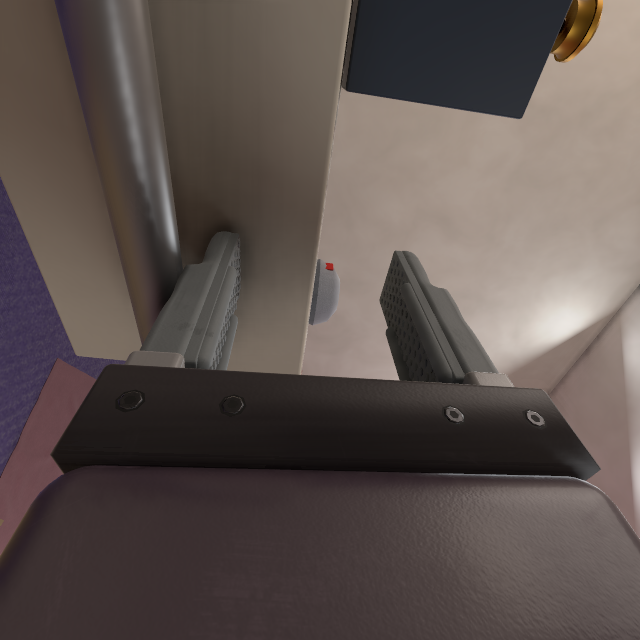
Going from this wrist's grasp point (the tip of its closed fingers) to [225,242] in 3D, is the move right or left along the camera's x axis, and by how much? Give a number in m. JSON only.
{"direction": "left", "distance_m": 0.035}

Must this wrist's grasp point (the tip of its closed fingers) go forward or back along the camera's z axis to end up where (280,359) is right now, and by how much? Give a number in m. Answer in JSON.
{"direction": "forward", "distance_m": 0.038}

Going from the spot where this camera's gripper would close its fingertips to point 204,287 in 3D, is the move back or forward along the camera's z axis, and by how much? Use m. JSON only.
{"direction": "back", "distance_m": 0.048}

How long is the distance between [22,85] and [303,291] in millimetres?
125

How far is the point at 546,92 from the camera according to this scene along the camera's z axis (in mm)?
1582

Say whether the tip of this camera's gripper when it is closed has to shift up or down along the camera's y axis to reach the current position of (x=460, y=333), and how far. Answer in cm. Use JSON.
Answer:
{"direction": "down", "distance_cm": 2.7}

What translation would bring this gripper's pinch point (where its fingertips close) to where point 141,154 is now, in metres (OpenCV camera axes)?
(-0.043, -0.018, -0.069)

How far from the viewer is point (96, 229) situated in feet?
0.47

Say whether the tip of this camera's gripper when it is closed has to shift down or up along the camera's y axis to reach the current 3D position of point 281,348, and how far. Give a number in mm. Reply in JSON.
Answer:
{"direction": "down", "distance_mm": 39}

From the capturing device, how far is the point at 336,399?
0.07 m

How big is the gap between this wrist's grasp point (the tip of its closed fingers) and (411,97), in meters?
0.17

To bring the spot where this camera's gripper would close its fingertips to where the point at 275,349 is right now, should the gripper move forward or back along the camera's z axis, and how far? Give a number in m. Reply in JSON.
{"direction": "forward", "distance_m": 0.033}

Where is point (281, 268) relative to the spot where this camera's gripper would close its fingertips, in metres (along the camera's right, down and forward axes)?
(-0.016, -0.001, 0.003)

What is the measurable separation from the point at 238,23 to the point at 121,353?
0.541 ft

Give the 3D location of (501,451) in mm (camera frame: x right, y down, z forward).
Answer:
(34, 24, 61)

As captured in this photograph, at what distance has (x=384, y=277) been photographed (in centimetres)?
219.2

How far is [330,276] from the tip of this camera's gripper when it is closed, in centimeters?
95.4

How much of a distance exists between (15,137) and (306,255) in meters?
0.12

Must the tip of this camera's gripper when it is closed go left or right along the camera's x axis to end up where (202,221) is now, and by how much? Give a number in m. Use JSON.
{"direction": "left", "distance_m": 0.048}

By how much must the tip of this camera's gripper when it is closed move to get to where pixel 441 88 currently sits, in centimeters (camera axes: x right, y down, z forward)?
(8.6, -13.7, 7.6)
